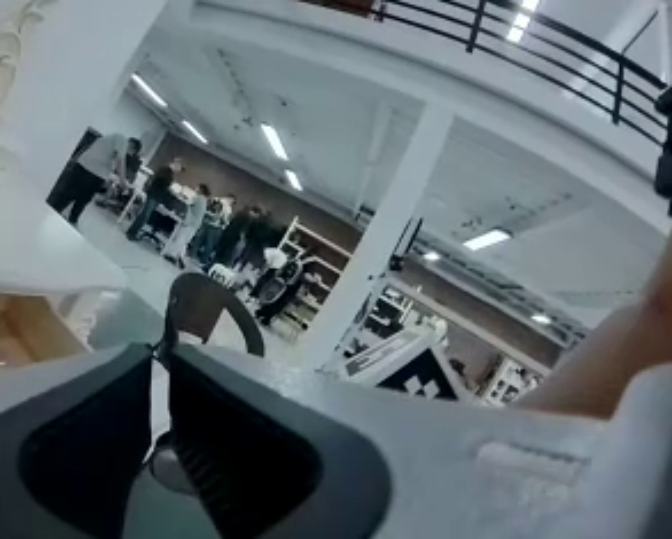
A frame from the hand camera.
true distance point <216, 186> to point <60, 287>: 439 cm
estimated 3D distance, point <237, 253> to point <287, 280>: 74 cm
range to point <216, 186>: 443 cm
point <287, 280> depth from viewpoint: 461 cm
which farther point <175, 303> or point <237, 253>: Point <237, 253>
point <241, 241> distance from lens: 445 cm
